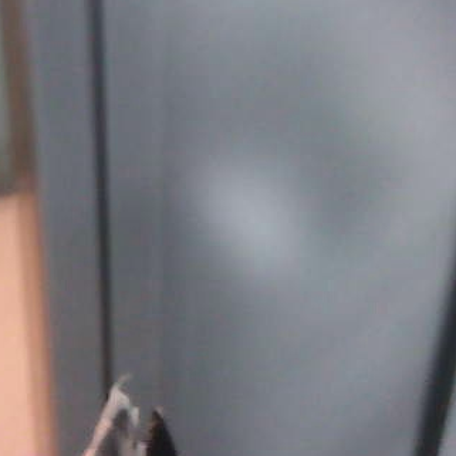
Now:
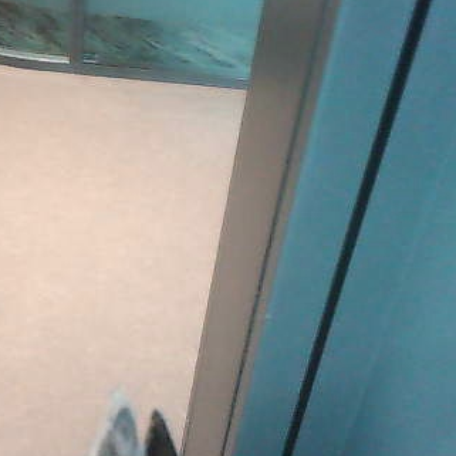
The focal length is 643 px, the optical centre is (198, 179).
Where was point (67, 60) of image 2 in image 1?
out of view
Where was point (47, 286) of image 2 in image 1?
out of view
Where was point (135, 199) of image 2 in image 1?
out of view
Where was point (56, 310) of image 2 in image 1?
out of view
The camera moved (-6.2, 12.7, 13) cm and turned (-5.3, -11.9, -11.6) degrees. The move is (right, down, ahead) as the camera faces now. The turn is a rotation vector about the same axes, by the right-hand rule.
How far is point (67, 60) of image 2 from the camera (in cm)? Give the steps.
In image 1: out of view, so can't triangulate
Estimated depth ≈ 242.0 cm
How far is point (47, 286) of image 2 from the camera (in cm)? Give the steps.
In image 1: out of view, so can't triangulate
Estimated depth ≈ 137.6 cm
